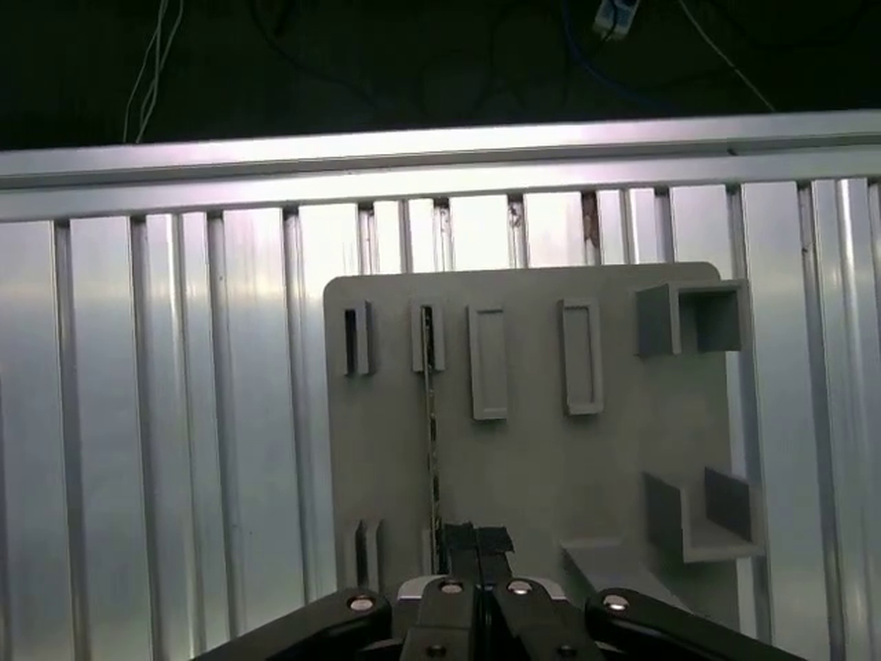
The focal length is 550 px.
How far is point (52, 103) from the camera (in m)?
1.11
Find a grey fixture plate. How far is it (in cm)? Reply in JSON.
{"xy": [543, 464], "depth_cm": 27.9}
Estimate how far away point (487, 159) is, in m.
0.30
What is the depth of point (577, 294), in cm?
28.3
